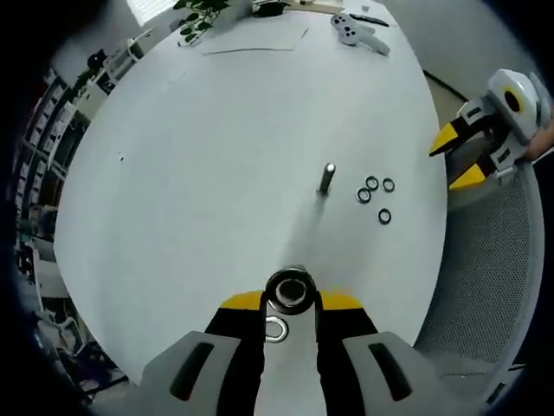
Query: the threaded stud located at (289, 291) or the white table located at (199, 173) nearer to camera
Result: the threaded stud
Query: What's the z-distance of the point at (343, 91) from the camera? (Unit: centimeters)
Result: approx. 24.8 cm
Query: Pick the farther one: the point at (309, 191) or the point at (149, 107).
Result: the point at (149, 107)
Query: Can you tell if the point at (170, 297) is more than 39 cm away from the camera? Yes or no?
Result: no
